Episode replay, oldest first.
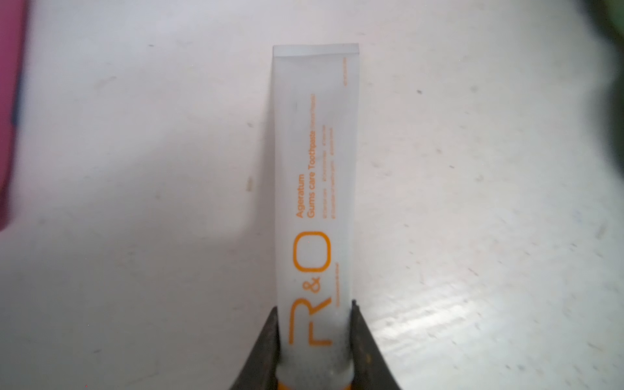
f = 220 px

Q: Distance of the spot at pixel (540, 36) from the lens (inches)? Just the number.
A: 4.9
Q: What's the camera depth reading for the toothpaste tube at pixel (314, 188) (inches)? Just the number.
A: 3.5
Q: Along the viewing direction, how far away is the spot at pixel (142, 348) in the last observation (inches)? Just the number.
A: 4.4
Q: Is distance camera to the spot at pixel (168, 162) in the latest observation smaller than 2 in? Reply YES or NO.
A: NO.
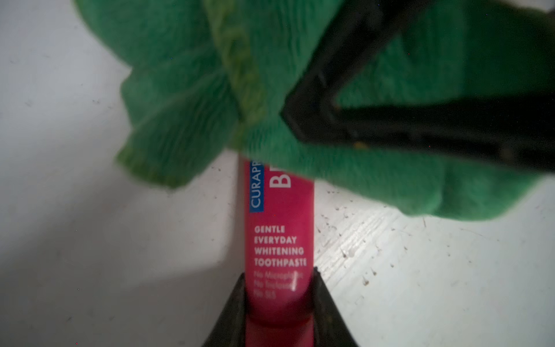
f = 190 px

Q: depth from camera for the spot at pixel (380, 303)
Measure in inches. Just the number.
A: 3.9
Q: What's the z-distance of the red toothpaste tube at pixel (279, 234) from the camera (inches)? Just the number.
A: 3.3
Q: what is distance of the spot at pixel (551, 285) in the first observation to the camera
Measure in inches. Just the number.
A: 4.2
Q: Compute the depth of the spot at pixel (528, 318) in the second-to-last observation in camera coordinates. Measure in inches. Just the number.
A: 4.2
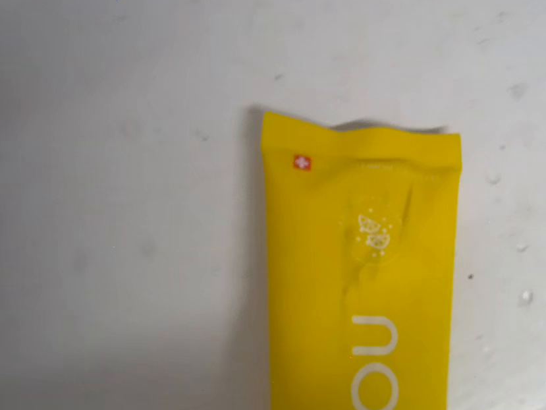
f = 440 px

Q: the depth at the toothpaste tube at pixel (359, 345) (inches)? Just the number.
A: 3.2
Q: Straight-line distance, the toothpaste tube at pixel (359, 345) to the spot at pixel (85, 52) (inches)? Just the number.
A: 3.1
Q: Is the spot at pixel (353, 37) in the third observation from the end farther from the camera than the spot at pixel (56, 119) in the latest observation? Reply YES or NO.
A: YES.
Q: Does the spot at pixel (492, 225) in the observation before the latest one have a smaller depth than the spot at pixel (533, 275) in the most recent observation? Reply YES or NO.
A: NO.
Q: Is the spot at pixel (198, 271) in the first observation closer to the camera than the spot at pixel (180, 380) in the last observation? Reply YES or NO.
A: NO.
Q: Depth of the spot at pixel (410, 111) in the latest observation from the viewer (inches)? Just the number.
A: 3.9
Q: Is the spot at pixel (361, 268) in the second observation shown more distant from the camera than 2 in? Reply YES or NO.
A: YES.
